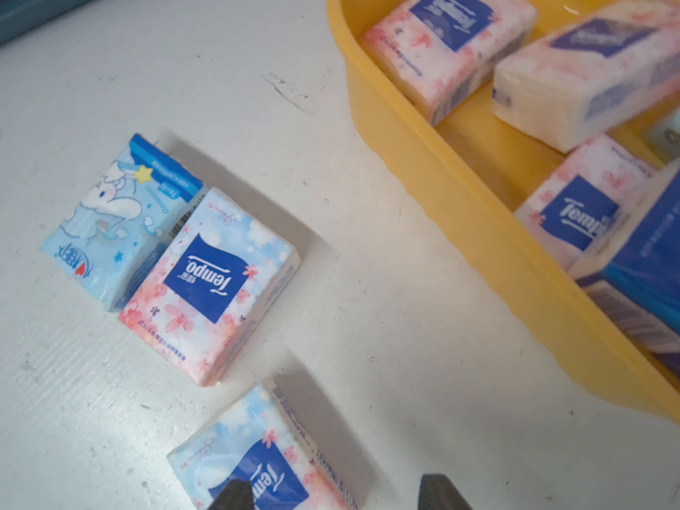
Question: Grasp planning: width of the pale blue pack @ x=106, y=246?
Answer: 0.050 metres, roughly.

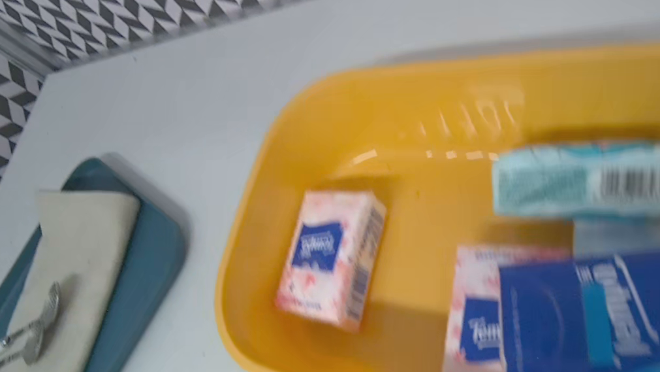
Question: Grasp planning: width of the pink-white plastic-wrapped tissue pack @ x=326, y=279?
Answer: 0.049 metres, roughly.

